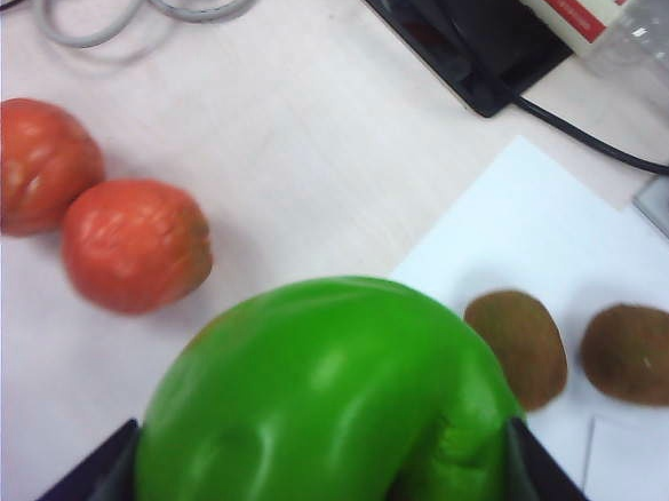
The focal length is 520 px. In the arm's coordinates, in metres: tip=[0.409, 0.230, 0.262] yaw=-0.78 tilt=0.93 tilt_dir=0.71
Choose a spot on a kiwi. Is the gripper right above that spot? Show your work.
Kiwi: at (511, 320)
Where the gripper would land: (323, 427)
Error right in the picture ≈ 0.104 m
Error up in the picture ≈ 0.057 m
Picture right, in the arm's axes = (cos(yaw), sin(yaw)) = (cos(-0.78), sin(-0.78)) = (0.711, -0.703)
Picture up, in the arm's axes = (-sin(yaw), cos(yaw)) = (0.703, 0.711)
Move = error right * picture right + error up * picture up = 0.104 * (0.711, -0.703) + 0.057 * (0.703, 0.711) = (0.114, -0.033) m
Target = tip + move = (0.409, 0.230) + (0.114, -0.033) = (0.523, 0.197) m
Length of the move = sqrt(0.114^2 + (-0.033)^2) = 0.119 m
Lined up (within 0.02 m)? 0.119 >= 0.02, so no
